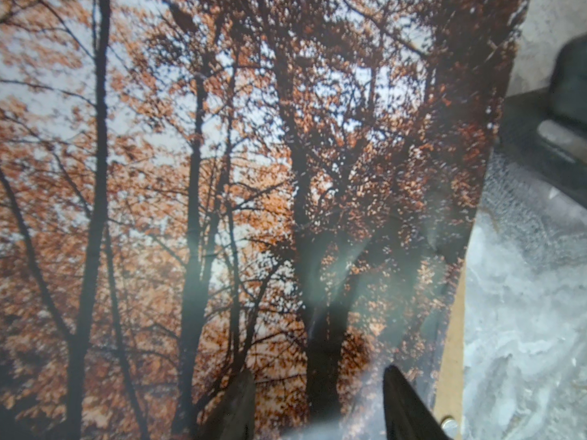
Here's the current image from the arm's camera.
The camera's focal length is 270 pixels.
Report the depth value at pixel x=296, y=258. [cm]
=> 9.7 cm
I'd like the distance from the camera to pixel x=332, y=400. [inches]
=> 3.9 in
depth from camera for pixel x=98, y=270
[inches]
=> 3.6 in
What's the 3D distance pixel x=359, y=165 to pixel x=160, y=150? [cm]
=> 6.7 cm
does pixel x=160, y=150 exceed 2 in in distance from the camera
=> yes
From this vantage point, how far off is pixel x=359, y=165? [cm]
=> 9.8 cm
